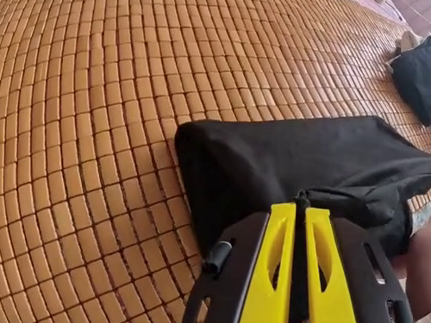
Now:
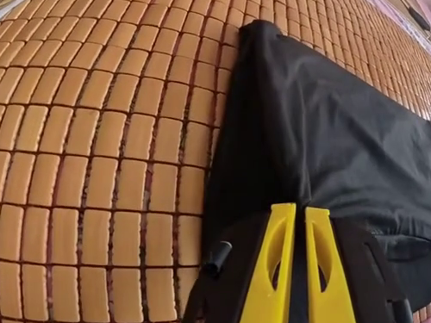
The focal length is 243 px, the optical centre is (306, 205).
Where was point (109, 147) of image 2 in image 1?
[119, 209]
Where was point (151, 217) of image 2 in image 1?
[161, 239]
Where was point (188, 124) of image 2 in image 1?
[158, 173]
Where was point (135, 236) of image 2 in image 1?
[157, 253]
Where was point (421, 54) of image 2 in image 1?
[337, 3]
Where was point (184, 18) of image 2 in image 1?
[119, 88]
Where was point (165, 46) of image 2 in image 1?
[118, 121]
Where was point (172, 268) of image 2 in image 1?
[185, 262]
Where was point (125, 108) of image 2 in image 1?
[115, 180]
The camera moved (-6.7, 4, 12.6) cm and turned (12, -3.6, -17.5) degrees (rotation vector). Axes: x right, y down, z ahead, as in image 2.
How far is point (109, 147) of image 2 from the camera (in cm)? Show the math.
In image 1: (119, 209)
Lens distortion: too large to triangulate
Estimated depth ≈ 17.0 cm
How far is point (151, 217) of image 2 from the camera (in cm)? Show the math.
In image 1: (161, 239)
Lens distortion: too large to triangulate
Estimated depth ≈ 18.3 cm
